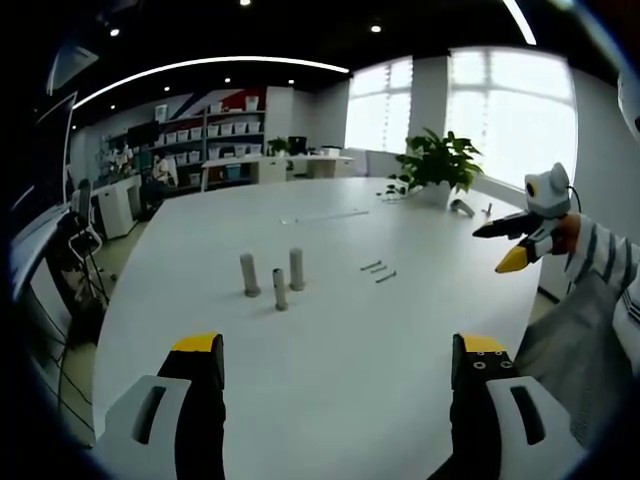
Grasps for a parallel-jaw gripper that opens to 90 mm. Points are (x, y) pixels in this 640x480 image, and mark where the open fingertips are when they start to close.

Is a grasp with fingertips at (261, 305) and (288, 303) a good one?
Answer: No

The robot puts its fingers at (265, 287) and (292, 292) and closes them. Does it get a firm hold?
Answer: Yes

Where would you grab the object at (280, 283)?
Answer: [[267, 290], [292, 287]]

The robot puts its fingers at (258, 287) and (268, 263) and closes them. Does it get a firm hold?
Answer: No

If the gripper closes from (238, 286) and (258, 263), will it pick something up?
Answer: Yes

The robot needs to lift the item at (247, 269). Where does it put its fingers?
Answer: [[236, 276], [262, 272]]

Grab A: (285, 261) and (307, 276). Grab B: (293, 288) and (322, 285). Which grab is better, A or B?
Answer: A

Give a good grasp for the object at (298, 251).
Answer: [[283, 269], [309, 268]]

